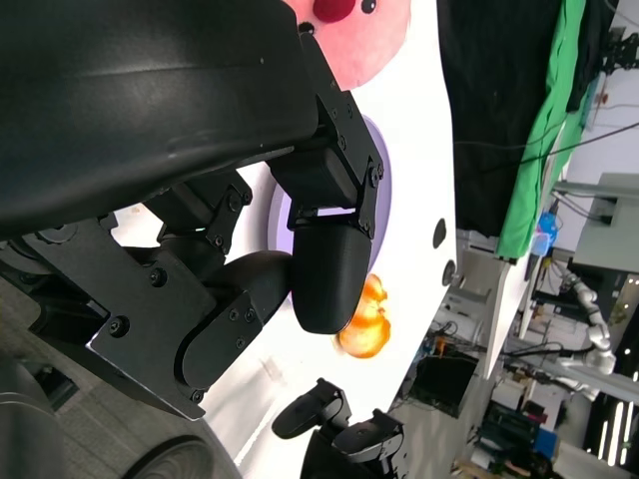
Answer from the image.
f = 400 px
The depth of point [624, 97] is 152.8 centimeters.
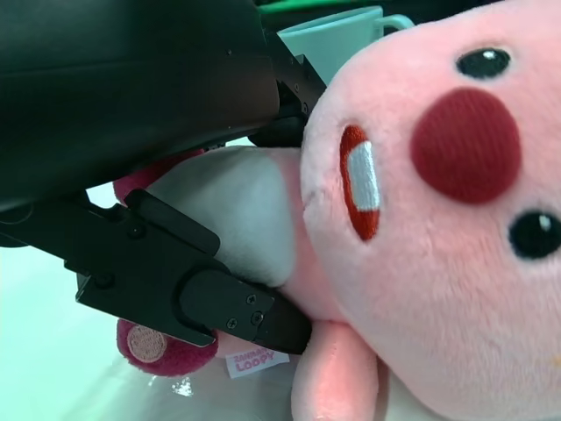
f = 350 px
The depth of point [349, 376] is 9.1 centimeters.
